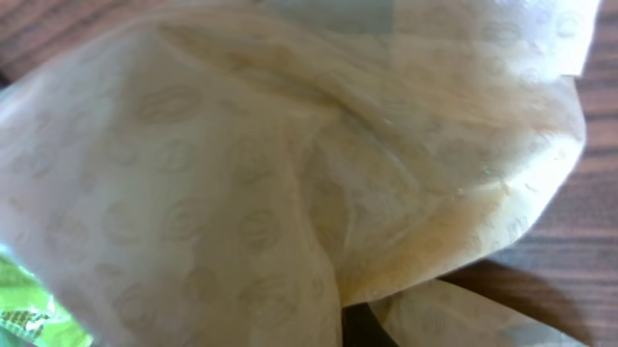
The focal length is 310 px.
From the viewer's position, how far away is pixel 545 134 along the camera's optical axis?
0.079 metres

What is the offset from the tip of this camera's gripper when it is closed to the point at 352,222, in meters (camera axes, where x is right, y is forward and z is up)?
(0.013, -0.010, 0.021)

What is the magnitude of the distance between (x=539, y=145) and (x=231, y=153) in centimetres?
7.7

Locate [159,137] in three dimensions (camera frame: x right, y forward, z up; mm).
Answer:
(-31, 65, 7)

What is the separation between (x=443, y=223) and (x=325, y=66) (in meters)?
0.056

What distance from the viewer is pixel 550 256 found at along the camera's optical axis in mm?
99

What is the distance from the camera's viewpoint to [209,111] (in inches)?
2.74

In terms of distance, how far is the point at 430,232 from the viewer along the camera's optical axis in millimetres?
91

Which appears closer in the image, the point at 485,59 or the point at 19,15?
the point at 485,59

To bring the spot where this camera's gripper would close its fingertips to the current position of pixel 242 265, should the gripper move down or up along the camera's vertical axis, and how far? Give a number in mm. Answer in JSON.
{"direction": "up", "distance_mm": 17}

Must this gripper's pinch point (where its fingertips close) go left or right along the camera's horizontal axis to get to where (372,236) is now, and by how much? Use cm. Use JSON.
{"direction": "right", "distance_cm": 1.9}

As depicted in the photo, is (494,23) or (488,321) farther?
(488,321)

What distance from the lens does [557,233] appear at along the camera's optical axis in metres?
0.095

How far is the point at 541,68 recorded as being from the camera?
7.7 cm

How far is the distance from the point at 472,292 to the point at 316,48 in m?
0.098

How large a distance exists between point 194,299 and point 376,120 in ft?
0.196

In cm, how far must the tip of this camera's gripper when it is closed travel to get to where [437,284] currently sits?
4.9

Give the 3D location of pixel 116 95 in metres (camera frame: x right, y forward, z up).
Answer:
(-0.042, 0.069, 0.017)

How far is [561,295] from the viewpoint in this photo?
104mm

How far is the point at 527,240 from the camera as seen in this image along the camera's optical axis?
0.098 m

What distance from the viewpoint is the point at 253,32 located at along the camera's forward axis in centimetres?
8.0

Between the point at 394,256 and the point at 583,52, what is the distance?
0.225 feet

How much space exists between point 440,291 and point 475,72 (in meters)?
0.073

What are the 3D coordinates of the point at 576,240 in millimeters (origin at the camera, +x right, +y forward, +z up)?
(83, 95, -21)

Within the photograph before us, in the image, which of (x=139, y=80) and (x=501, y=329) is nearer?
(x=139, y=80)
